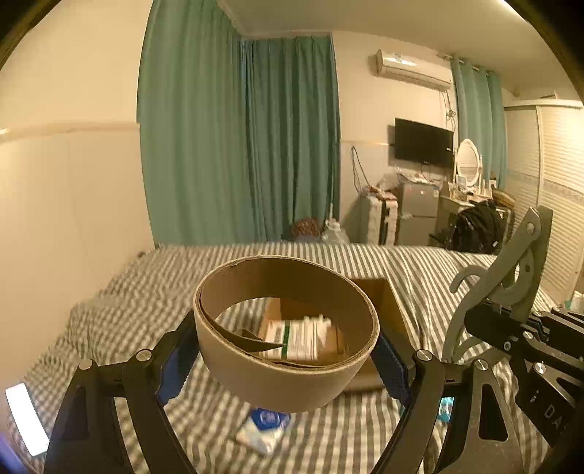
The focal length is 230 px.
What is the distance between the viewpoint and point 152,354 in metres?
0.067

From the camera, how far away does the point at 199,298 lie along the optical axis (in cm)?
8.9

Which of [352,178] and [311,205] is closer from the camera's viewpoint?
[352,178]

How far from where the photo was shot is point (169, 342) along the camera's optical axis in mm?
77

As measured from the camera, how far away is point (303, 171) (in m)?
2.327

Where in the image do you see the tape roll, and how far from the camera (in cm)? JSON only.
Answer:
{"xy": [287, 335], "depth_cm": 32.3}

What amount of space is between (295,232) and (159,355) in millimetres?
2369

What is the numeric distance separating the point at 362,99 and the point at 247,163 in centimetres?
142.8

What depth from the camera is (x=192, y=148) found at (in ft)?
3.716

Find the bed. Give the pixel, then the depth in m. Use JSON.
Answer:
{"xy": [157, 292], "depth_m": 0.531}

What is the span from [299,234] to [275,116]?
51.90 inches

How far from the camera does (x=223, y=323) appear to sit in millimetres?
448

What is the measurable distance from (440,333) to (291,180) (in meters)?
2.204

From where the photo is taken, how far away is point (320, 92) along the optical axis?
1.918 meters

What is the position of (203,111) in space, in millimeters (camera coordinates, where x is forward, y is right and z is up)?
(1190, -512, 890)

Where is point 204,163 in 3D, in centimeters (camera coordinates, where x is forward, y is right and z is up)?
(131.8, -50.7, 55.4)

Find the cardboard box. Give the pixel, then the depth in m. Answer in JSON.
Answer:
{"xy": [383, 303], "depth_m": 0.401}

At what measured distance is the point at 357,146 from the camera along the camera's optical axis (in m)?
2.054

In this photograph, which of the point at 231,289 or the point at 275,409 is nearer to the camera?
the point at 275,409

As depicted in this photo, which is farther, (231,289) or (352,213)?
(352,213)
